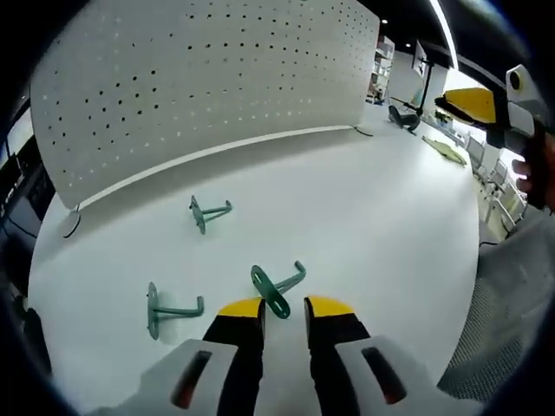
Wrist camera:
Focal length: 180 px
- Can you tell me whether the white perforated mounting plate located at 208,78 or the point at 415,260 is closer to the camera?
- the point at 415,260
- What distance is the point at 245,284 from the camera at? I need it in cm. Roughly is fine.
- 14 cm
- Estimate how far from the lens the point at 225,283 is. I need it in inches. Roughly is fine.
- 5 in
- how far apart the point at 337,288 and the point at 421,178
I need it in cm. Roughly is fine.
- 33 cm
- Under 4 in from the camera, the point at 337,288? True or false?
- false
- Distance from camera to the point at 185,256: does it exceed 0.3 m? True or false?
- false
